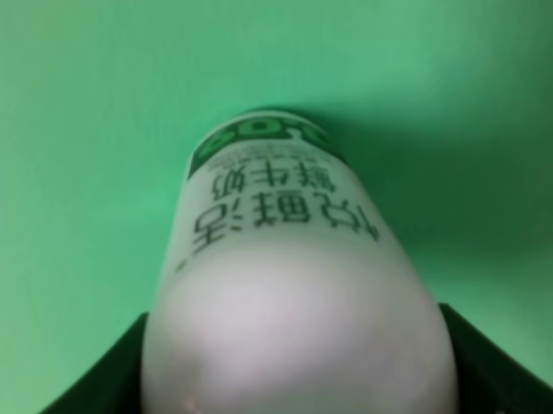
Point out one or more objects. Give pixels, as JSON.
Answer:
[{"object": "bottle", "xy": [289, 294]}]

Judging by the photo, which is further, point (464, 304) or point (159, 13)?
point (464, 304)

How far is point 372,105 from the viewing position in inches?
6.10

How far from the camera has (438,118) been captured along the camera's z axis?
0.516ft

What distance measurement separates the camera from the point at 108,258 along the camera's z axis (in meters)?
0.170

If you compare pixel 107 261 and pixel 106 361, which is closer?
pixel 106 361

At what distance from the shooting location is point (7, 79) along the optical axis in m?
0.147

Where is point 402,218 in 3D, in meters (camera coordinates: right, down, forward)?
(0.036, 0.003, 0.169)

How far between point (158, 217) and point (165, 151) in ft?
0.066

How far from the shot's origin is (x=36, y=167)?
15.7 cm

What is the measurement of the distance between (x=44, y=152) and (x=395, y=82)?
95 millimetres

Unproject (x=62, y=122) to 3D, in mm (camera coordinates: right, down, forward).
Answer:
(-56, -22, 152)

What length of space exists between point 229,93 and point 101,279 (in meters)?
0.068

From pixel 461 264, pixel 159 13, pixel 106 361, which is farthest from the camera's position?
pixel 461 264

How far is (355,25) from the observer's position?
14.6cm

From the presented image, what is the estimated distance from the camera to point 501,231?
0.173 meters

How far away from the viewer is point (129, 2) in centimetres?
14.1

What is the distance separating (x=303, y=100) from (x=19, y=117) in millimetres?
75
